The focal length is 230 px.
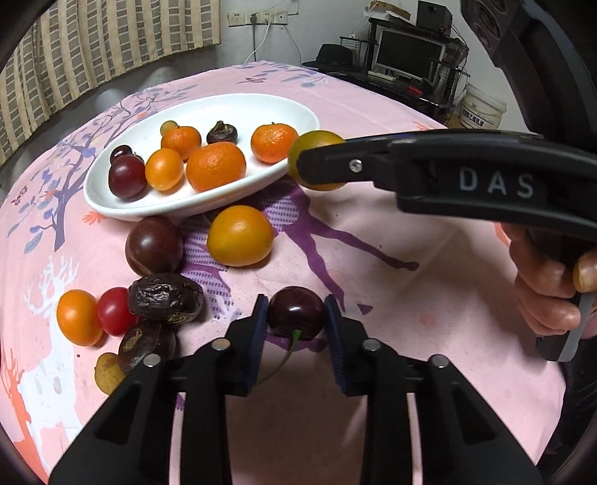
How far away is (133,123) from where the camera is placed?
30.0 cm

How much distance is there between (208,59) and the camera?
763 millimetres

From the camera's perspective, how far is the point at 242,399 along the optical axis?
0.094 metres

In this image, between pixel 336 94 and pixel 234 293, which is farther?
pixel 336 94

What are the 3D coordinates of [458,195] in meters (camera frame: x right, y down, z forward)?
(0.037, -0.011, 0.041)

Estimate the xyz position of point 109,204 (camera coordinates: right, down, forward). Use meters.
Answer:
(-0.165, -0.037, 0.153)

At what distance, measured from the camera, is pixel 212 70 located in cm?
49.5

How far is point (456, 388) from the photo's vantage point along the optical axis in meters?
0.050

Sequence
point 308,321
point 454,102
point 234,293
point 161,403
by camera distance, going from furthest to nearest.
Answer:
point 454,102 > point 234,293 > point 308,321 > point 161,403

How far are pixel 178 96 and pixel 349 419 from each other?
1.904 ft

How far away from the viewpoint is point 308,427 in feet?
0.280

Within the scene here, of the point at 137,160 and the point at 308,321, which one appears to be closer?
the point at 308,321

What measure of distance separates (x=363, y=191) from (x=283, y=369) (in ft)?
0.499

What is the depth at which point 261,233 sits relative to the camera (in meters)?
0.125

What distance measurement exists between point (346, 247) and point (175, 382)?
0.419 feet

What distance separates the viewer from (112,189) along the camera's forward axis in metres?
0.147

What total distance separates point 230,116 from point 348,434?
0.349 m

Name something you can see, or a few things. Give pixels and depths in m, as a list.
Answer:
- pink tablecloth [410, 299]: 0.129 m
